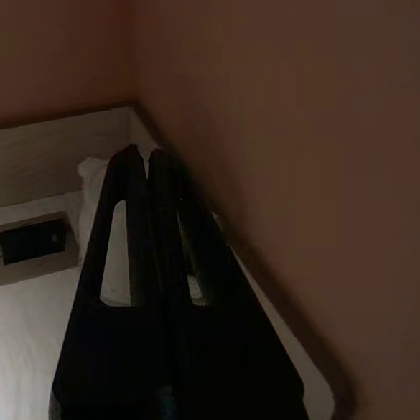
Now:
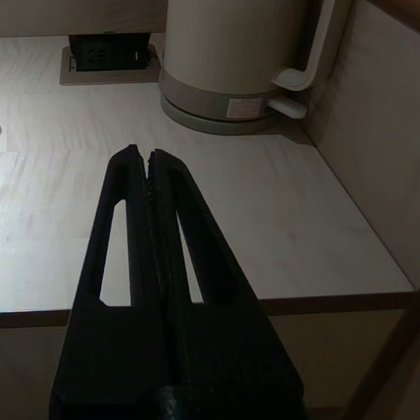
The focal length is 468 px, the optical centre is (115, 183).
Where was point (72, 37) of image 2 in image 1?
out of view
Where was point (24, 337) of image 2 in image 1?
out of view
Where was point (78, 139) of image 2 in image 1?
[23, 359]
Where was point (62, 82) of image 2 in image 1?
out of view
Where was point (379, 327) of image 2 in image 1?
out of view
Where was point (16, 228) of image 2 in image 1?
out of view
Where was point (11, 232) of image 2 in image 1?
out of view
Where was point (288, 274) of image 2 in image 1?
out of view
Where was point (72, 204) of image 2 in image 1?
out of view
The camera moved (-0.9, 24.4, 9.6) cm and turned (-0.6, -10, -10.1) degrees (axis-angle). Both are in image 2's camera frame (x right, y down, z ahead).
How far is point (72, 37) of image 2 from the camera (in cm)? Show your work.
In image 1: out of view, so can't triangulate
Depth by eye ≈ 63.6 cm
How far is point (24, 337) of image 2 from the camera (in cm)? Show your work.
In image 1: out of view, so can't triangulate
Depth by eye ≈ 33.2 cm
